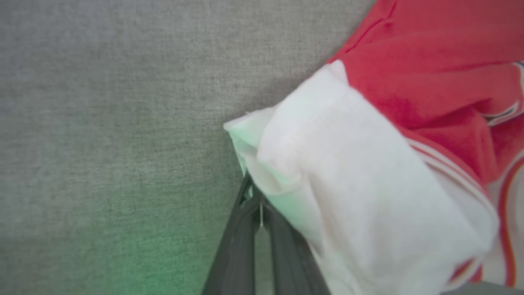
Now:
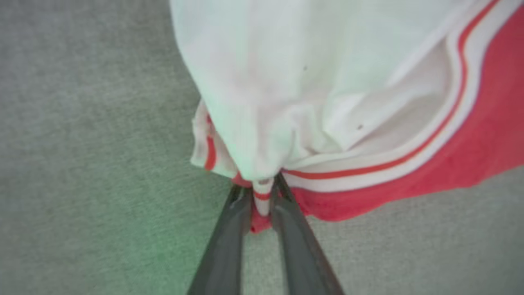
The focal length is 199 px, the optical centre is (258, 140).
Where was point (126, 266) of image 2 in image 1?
[70, 116]
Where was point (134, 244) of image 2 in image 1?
[89, 90]
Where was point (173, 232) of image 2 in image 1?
[135, 83]
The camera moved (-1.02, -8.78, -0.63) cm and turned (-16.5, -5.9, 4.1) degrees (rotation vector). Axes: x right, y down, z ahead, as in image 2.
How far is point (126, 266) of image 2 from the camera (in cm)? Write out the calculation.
In image 1: (70, 116)
Lens distortion: too large to triangulate
Estimated depth ≈ 9.0 cm
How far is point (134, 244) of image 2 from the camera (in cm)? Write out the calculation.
In image 1: (89, 90)
Lens distortion: small
Corrected for the turn = (89, 90) rotated by (16.5, 5.9, -4.1) degrees = (101, 42)
Disparity in y = 42 − 244 = -202 px
Pixels from centre = 42 − 140 = -98 px
Depth = (focal length × move down − pixels from centre × move ahead) / disparity = (199 × (-8.78) − (-98) × (-0.63)) / (-202) = (-1747.22 − 61.74) / (-202) = -1808.96 / (-202) = 9.0 cm
